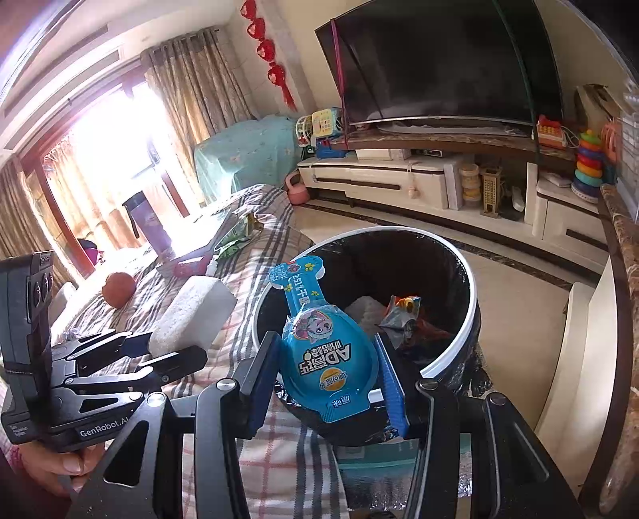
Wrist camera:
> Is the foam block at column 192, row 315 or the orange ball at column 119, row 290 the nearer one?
the foam block
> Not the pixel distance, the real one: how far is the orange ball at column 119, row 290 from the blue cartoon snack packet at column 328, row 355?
573 mm
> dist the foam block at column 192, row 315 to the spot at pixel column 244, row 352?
78 mm
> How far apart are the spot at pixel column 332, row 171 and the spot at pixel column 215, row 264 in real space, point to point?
1256 mm
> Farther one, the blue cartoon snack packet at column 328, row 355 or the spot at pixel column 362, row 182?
the spot at pixel column 362, row 182
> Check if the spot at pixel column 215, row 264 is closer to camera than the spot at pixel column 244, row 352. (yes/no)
no
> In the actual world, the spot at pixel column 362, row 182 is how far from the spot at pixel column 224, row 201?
848 mm
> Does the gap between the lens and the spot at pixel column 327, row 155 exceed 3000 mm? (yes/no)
no
